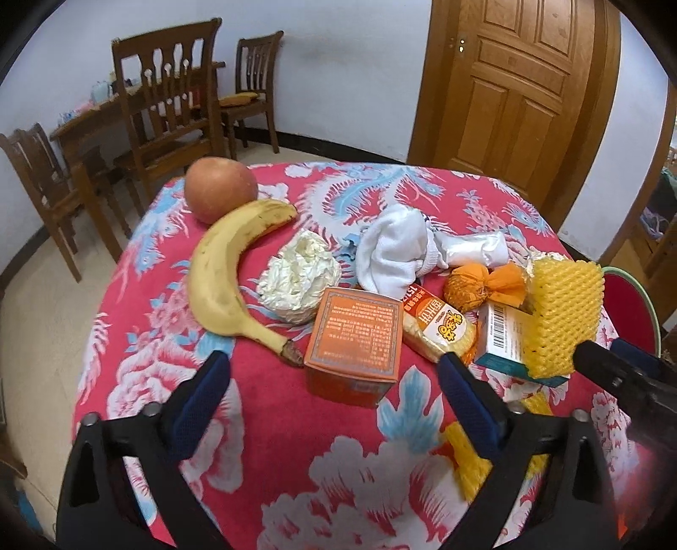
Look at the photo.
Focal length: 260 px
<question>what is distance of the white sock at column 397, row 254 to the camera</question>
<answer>0.153 metres.</answer>
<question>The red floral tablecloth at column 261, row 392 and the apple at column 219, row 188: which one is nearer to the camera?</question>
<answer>The red floral tablecloth.</answer>
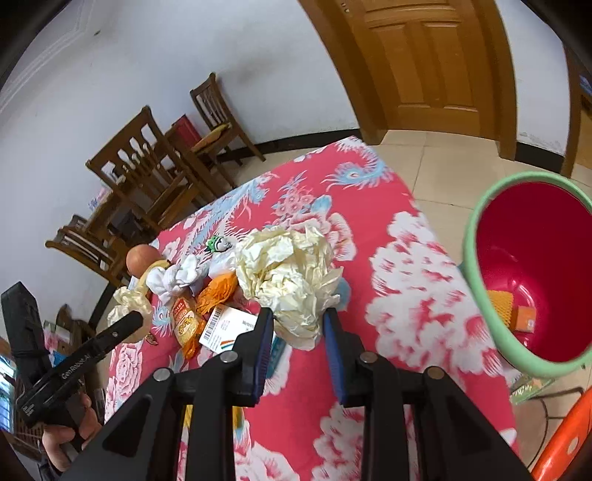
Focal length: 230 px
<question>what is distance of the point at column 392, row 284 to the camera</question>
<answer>0.180 metres.</answer>
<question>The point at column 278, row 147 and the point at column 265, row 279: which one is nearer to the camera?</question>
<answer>The point at column 265, row 279.</answer>
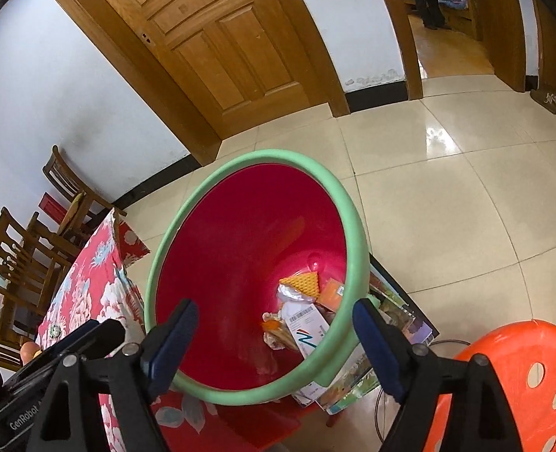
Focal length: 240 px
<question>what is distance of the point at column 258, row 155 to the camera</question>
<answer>0.237 metres.</answer>
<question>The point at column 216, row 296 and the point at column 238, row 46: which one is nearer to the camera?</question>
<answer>The point at column 216, row 296.</answer>
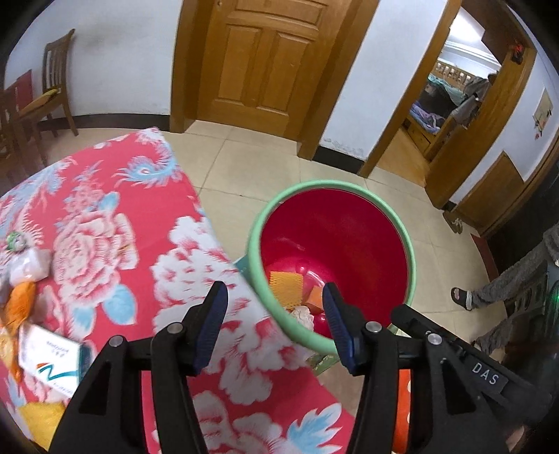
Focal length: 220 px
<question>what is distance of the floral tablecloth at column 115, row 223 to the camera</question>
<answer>0.181 metres.</answer>
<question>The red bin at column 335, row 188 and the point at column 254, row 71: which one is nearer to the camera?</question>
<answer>The red bin at column 335, row 188.</answer>
